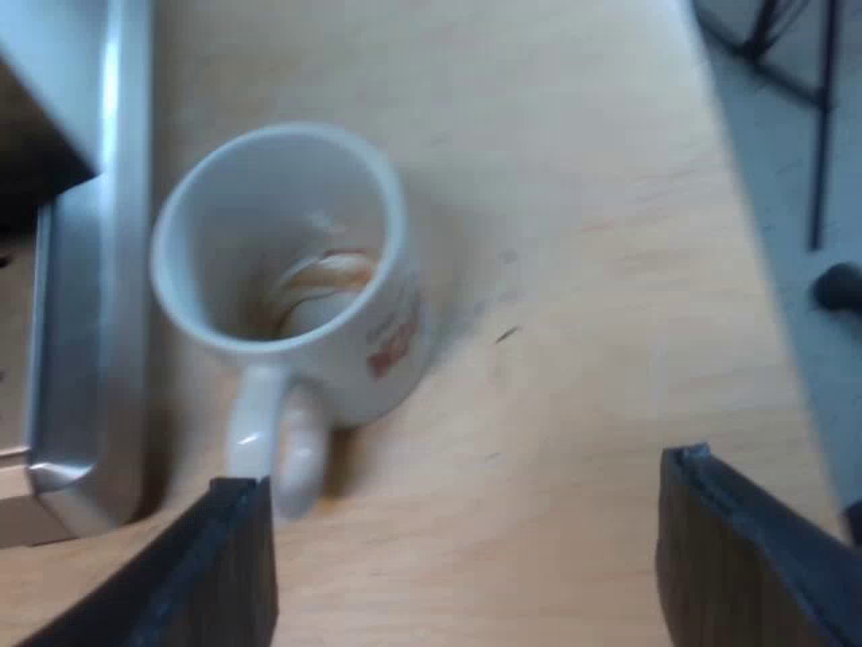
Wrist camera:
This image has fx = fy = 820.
Q1. Suppose a robot must pull the white mug, not push it, so it lines up with the image centre. Which side of the white mug should the gripper hold, right or left?
A1. right

Q2. If the photo were rotated 90 degrees clockwise, which would be further left: the handle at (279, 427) or the white mug?
A2. the handle

Q3. Reading the photo row by row from the top, which of the handle or the white mug would you reach first?
A3. the white mug

Q4. Suppose I mirror this picture across its vertical axis. Would the white mug then appear on the left or right?
A4. right

